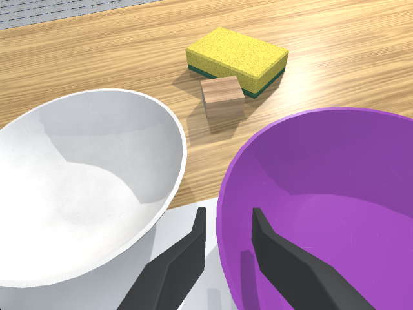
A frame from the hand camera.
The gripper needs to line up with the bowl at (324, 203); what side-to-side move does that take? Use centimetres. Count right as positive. +7.3
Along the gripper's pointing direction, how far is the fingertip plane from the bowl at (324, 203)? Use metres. 0.036
